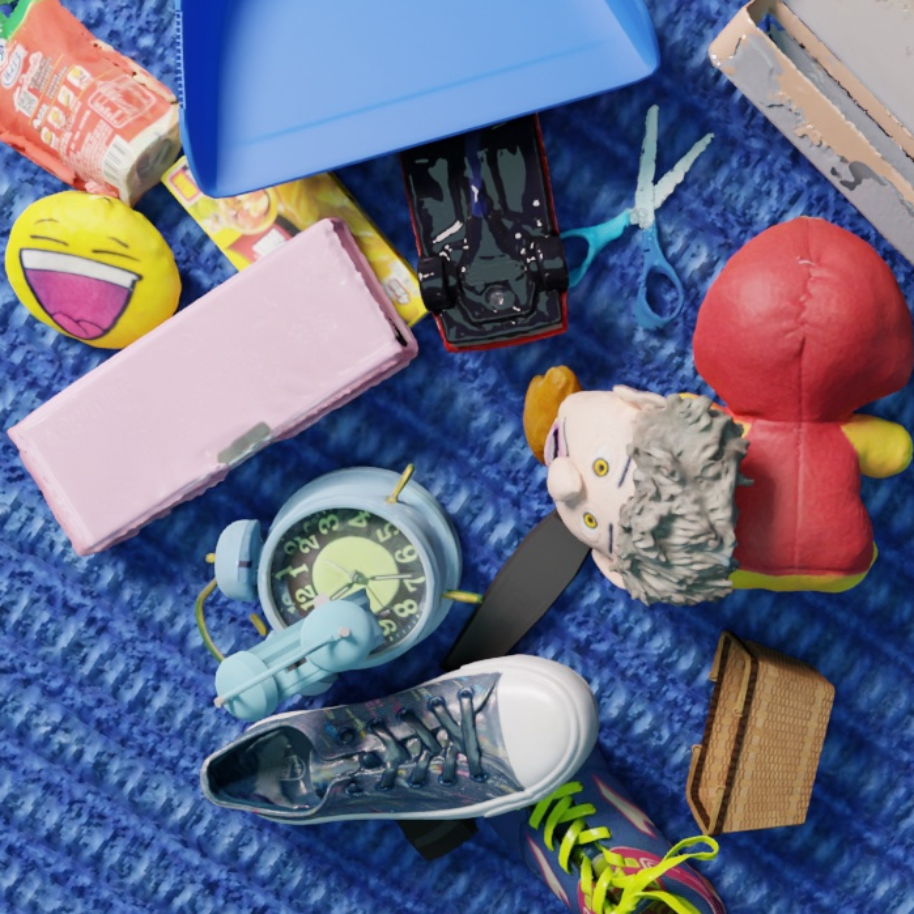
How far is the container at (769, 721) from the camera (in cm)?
72.7
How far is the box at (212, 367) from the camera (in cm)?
67.8
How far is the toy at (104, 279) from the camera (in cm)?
67.1
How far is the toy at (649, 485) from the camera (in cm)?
65.6
